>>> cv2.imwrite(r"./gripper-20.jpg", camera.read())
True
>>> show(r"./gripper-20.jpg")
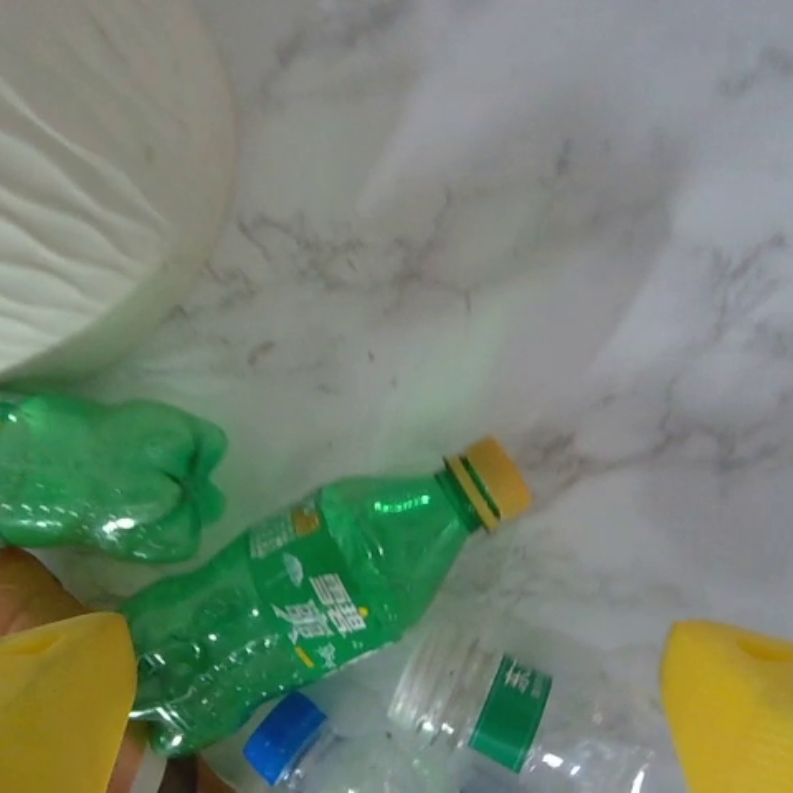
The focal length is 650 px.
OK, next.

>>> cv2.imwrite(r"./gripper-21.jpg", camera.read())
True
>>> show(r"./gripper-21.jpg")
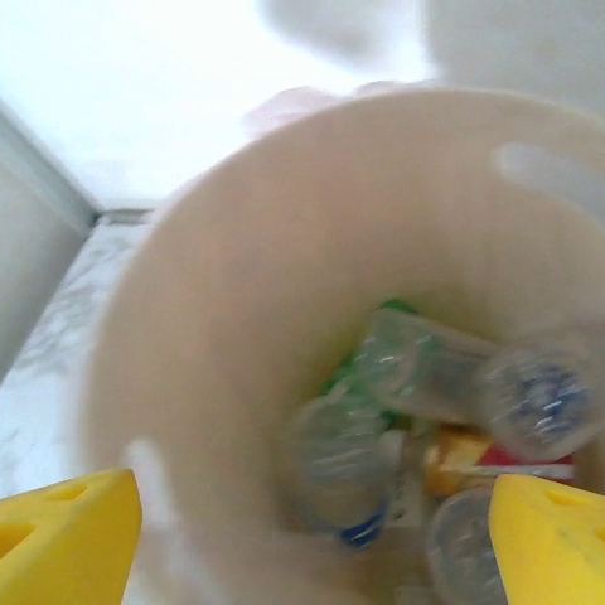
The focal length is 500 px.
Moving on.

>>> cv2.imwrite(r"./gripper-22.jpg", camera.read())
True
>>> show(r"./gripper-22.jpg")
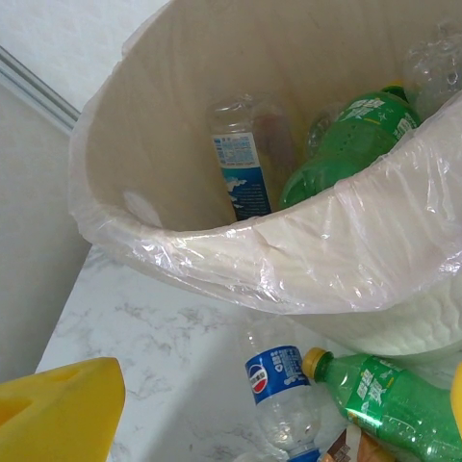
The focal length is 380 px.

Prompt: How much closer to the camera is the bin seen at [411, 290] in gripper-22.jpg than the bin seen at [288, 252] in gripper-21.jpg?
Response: 180 mm

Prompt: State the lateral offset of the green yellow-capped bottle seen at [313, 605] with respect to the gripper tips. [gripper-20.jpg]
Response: left: 28 mm

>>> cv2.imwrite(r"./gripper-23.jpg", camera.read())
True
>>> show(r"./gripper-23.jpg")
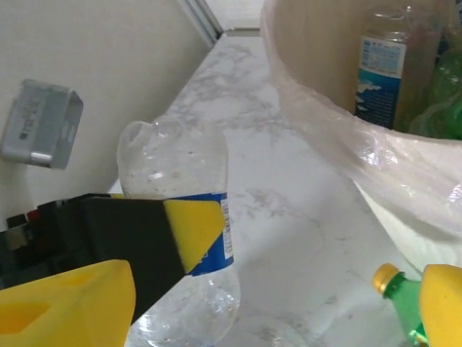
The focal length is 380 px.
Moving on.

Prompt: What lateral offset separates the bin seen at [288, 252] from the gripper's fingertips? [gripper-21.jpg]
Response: left: 19 mm

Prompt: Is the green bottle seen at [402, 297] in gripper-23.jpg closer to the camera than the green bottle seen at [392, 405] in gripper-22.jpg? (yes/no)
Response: no

